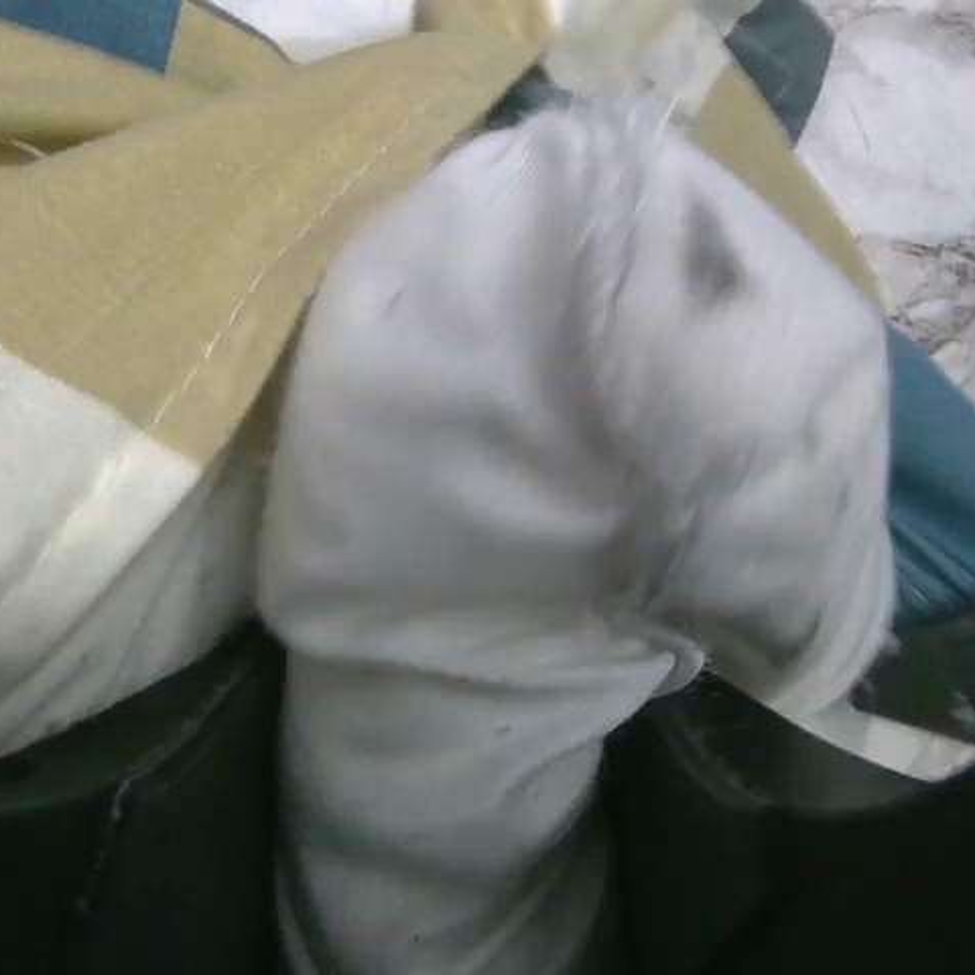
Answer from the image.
Is the off-white cloth at pixel (581,451) less than 0.03 m from where the fingers end? Return a boolean.
False
